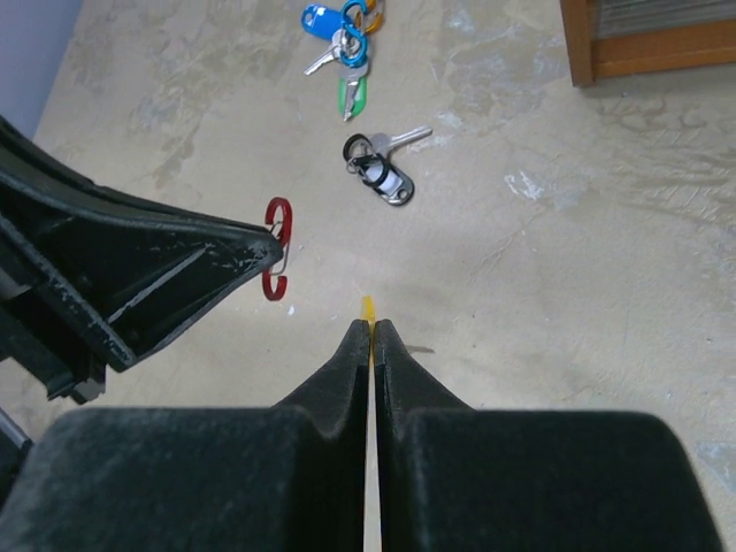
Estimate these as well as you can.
please estimate depth for point column 625, row 209
Answer:
24.2 centimeters
please estimate depth for point column 570, row 269
Answer:
25.0 centimeters
please estimate depth for point column 386, row 213
Answer:
31.0 centimeters
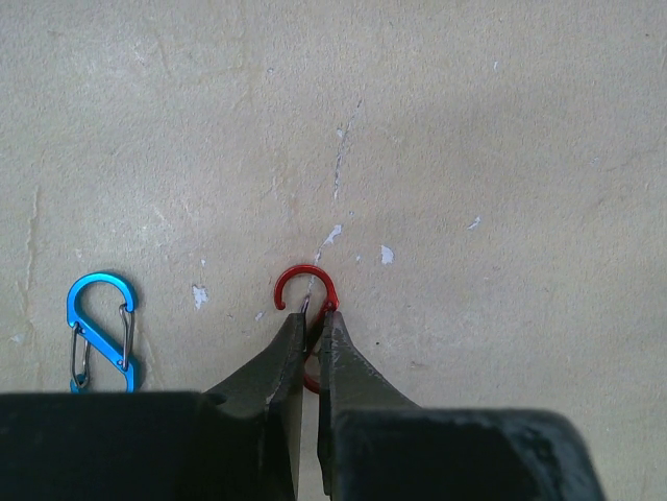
please estimate depth for point column 508, row 316
Answer:
16.5 centimeters
please estimate depth for point column 525, row 324
Answer:
16.7 centimeters
please estimate depth for point column 154, row 257
Answer:
14.4 centimeters
